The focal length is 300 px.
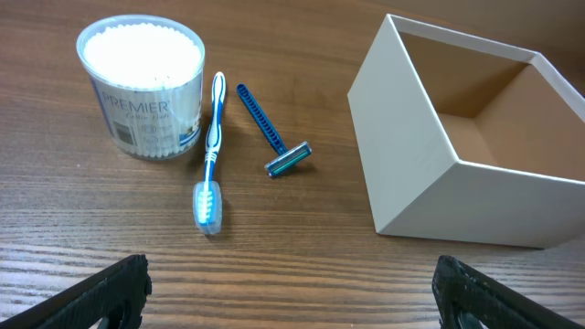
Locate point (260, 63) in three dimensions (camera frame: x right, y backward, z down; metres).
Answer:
(-0.040, -0.362, -0.124)

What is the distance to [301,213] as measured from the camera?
24.9 cm

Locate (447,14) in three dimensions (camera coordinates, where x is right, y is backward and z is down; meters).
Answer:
(0.316, -0.602, -0.310)

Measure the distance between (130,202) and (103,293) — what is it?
0.162 meters

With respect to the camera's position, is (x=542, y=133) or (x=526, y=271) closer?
(x=526, y=271)

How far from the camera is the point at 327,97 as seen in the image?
13.93 inches

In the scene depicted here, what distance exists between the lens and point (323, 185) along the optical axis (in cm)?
27.2

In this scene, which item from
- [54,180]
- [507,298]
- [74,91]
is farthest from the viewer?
[74,91]

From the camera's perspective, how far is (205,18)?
39.2 cm

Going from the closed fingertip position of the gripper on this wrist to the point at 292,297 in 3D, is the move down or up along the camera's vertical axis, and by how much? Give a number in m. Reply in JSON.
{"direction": "down", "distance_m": 0.059}

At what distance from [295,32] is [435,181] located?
318 millimetres

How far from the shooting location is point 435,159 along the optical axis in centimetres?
20.4

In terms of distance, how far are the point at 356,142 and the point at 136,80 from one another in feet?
0.704

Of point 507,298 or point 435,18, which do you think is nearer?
point 507,298

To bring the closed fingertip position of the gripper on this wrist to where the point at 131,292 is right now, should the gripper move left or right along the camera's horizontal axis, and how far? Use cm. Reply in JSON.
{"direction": "left", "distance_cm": 4.6}

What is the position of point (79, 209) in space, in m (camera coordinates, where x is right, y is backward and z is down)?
(-0.150, -0.206, 0.031)

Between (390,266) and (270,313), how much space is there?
0.347ft

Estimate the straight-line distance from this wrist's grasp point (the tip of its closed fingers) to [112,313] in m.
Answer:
0.052

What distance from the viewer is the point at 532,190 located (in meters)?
0.208

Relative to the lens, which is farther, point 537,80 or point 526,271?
point 537,80

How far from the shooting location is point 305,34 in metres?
0.431

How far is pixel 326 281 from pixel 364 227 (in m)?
0.061

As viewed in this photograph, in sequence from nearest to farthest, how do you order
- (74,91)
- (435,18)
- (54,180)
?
(54,180) → (74,91) → (435,18)

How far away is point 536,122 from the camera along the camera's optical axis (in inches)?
12.22

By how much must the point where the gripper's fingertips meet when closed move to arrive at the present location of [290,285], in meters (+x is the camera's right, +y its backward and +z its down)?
(-0.001, -0.117, 0.052)

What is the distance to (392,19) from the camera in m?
0.291

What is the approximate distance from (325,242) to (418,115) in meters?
0.123
